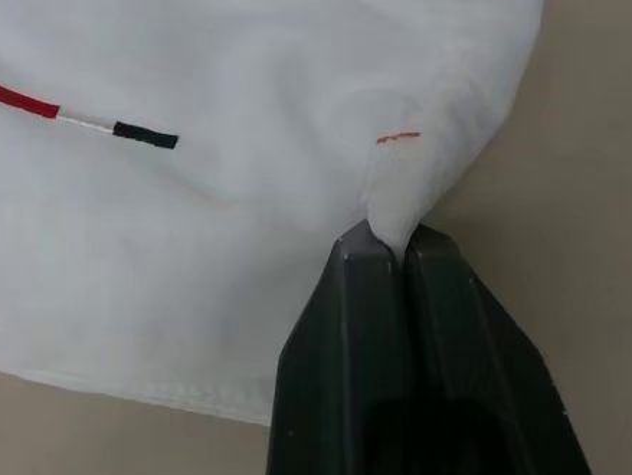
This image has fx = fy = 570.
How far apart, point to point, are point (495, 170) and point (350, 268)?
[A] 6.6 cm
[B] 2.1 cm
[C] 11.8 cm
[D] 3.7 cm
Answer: D
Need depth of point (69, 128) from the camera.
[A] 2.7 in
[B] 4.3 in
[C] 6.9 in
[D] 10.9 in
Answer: B
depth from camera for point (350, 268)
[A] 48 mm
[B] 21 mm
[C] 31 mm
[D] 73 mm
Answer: D
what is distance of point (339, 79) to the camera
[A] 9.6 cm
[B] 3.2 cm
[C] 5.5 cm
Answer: A
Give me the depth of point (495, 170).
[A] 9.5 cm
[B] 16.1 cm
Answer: A
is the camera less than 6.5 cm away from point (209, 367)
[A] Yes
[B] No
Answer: B
